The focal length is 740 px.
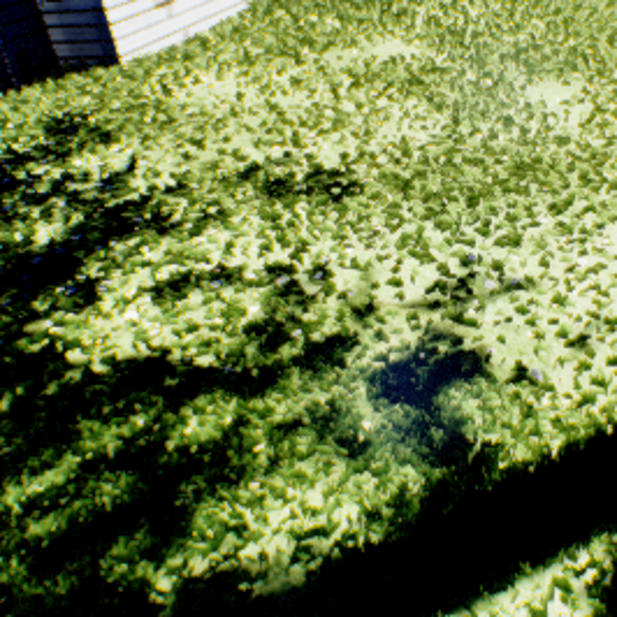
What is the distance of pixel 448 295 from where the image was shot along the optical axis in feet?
20.3

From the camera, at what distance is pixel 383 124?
30.8 ft

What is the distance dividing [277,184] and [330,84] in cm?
337

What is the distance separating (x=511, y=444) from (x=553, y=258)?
246 centimetres

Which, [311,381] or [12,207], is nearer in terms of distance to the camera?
[311,381]

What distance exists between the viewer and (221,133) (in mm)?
9638

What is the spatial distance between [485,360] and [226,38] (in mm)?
9676

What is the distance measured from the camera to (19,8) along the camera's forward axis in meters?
11.6

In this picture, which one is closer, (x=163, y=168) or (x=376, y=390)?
(x=376, y=390)

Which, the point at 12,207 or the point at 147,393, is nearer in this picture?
the point at 147,393

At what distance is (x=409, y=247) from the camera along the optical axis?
6.89 m

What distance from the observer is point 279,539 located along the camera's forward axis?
14.3 feet

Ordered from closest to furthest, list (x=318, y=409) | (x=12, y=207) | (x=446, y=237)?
(x=318, y=409)
(x=446, y=237)
(x=12, y=207)

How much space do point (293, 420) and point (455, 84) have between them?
687 centimetres

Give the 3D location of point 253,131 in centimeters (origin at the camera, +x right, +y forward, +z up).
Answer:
(-64, 949, 226)

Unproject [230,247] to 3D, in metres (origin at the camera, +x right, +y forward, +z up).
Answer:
(-0.66, 7.12, 0.60)

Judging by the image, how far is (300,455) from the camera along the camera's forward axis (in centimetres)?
481

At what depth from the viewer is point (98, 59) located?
39.6ft

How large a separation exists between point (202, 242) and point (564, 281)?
10.9 ft

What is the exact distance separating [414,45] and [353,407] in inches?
357

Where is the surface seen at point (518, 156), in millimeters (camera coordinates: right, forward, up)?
(2468, 8314, 1788)

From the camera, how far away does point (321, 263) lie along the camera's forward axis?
667 cm

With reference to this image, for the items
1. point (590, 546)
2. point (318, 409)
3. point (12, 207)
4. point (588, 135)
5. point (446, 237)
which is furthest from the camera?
point (588, 135)
